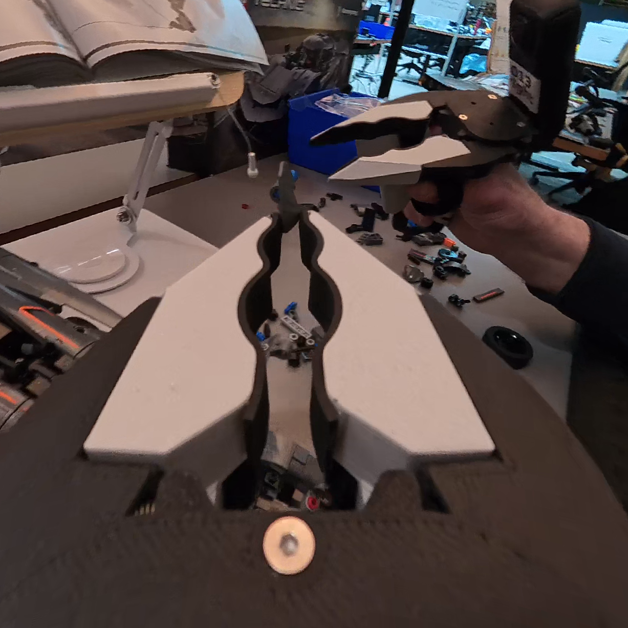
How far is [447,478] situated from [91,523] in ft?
0.16

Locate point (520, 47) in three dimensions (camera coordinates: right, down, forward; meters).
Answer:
(0.142, -0.185, 0.268)

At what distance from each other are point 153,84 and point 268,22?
35.1 centimetres

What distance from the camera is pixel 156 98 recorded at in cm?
28.1

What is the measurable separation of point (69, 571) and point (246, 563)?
0.066 ft

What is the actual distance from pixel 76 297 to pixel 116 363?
7.73 inches

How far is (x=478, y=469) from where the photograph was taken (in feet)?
0.22

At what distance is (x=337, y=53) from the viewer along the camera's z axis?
70.6cm

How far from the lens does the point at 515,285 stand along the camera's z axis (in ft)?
1.66

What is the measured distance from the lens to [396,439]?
6.9cm

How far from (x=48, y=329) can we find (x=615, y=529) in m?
0.24

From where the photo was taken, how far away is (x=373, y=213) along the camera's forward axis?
57.1 centimetres

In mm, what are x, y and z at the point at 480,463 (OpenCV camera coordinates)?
(25, 22, 67)

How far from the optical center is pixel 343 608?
49 millimetres

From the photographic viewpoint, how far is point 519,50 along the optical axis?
27.1 cm

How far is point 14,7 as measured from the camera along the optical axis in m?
0.19

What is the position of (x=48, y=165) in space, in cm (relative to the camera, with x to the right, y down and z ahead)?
(-36.4, -20.6, 52.0)
